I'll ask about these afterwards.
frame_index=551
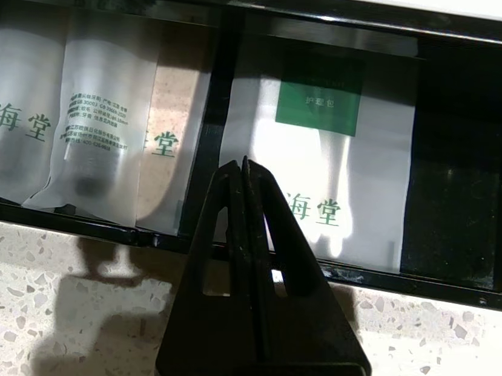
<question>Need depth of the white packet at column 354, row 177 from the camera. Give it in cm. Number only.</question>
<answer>14.5</answer>
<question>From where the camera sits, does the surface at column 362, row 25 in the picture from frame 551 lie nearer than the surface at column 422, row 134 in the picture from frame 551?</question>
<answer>Yep.</answer>
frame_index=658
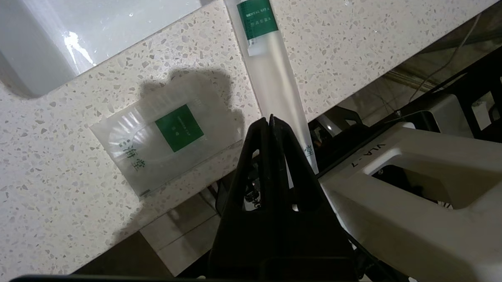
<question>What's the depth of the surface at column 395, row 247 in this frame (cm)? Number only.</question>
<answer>29.3</answer>
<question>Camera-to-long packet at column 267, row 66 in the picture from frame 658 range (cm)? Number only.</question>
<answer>22.5</answer>
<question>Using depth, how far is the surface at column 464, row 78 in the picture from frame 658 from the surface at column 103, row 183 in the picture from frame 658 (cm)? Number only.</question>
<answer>52.7</answer>
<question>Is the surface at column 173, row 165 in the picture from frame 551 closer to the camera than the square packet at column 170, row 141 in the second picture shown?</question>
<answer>Yep.</answer>
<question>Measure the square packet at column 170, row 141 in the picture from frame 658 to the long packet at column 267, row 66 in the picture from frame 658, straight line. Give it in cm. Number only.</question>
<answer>10.0</answer>
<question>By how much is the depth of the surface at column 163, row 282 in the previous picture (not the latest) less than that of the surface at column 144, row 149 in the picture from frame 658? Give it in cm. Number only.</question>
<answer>6.3</answer>
